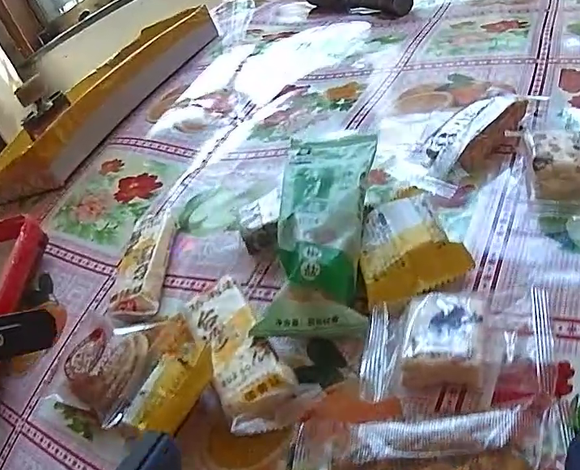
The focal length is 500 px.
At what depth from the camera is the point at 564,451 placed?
0.13 m

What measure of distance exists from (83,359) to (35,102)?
34.7 centimetres

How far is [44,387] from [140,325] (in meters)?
0.09

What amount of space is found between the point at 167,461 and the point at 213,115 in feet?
1.22

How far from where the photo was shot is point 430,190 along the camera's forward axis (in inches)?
10.30

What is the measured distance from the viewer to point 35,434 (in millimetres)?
253

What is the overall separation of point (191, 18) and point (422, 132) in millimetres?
351

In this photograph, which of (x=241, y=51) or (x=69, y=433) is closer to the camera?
(x=69, y=433)

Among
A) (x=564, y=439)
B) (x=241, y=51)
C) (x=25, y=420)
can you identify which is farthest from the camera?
(x=241, y=51)

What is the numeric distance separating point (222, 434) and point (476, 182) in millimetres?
180

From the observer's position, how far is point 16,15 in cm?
180.6

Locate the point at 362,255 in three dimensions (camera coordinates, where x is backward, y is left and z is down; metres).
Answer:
(-0.227, -0.033, 0.009)

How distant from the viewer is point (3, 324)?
17.9 centimetres

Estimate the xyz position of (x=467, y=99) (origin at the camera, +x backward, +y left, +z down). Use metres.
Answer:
(-0.318, -0.117, -0.096)

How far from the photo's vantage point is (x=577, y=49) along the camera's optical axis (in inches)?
12.67

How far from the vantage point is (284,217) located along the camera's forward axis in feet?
0.81

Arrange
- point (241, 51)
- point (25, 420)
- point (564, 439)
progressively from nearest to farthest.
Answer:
1. point (564, 439)
2. point (25, 420)
3. point (241, 51)

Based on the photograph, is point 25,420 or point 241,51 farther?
point 241,51

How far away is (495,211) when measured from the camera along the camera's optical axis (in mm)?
231

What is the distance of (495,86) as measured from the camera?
1.053 feet

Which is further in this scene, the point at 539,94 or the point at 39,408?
the point at 539,94

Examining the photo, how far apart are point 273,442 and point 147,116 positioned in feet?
1.17

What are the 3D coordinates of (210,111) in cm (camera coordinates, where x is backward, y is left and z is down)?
(-44.1, 7.4, -11.2)
